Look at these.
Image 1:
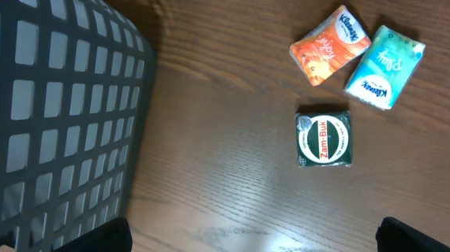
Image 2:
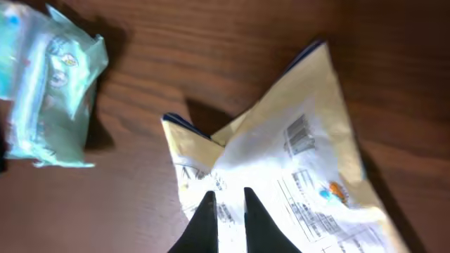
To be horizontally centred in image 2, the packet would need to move right.
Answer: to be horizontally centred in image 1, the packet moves left.
